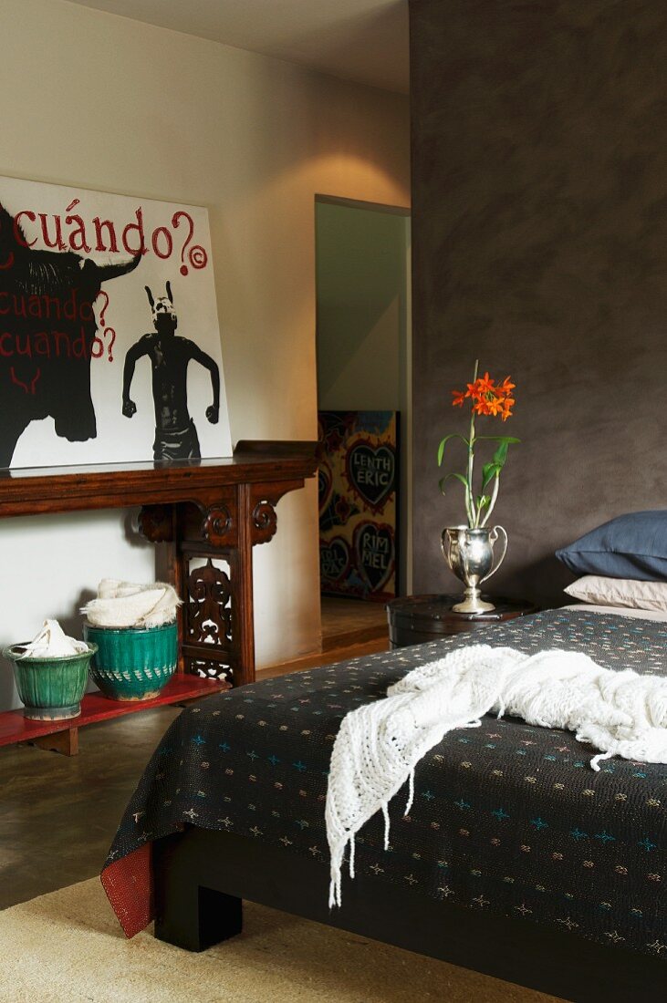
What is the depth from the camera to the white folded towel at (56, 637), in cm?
351.8
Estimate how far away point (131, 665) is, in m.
3.73
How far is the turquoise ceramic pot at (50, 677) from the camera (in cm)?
349.0
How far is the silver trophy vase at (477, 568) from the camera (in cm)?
339.1
